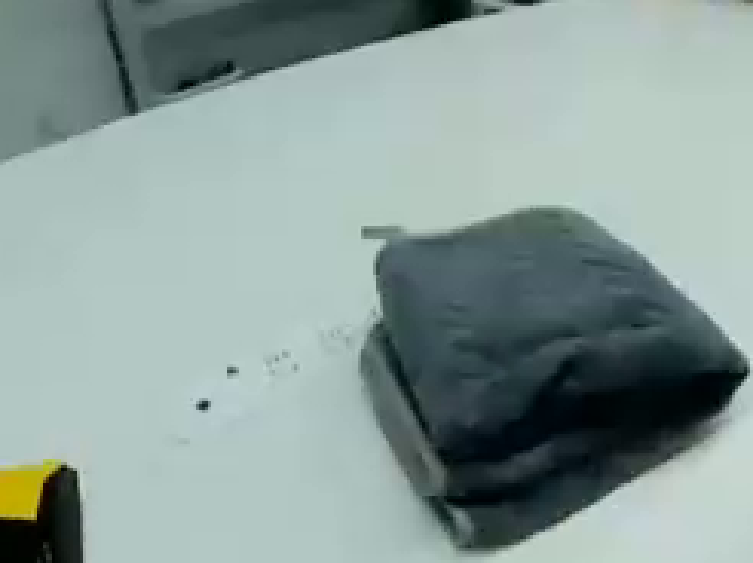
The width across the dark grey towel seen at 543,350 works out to 18.3 cm.
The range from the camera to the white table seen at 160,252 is 53.9 cm.
